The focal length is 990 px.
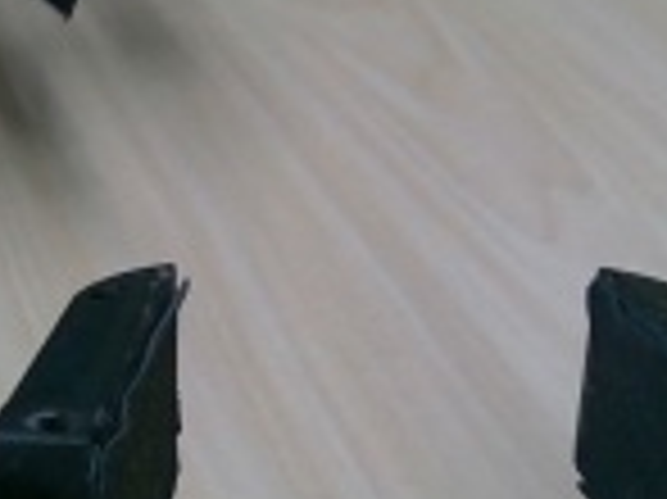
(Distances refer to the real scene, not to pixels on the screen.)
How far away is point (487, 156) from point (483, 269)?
46 mm

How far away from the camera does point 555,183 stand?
1.066ft

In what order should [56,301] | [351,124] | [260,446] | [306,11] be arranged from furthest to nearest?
[306,11] > [351,124] > [56,301] > [260,446]

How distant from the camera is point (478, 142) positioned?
1.118 ft

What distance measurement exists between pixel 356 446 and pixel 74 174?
0.161 meters

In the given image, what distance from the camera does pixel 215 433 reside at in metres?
0.293

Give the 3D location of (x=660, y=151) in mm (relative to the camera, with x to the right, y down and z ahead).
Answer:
(105, -31, 324)

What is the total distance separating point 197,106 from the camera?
0.380 m

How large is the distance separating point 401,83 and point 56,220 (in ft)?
0.446

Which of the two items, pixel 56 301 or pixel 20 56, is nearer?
pixel 56 301

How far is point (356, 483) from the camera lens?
27.6cm

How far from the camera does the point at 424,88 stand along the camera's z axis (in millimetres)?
361

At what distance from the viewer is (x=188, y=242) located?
0.340 meters

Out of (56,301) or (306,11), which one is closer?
(56,301)

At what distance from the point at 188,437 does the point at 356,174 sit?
0.109 meters

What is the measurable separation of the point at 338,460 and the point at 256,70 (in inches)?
6.66

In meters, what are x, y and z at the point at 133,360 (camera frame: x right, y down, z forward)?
(-0.017, 0.009, 0.081)

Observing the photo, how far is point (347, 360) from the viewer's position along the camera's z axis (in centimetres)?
30.0

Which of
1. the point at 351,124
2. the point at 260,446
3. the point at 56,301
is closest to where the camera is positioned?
the point at 260,446

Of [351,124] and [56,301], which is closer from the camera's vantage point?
[56,301]

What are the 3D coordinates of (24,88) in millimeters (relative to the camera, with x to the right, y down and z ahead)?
(-129, -67, 407)

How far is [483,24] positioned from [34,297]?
0.193m

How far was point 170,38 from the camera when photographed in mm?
408
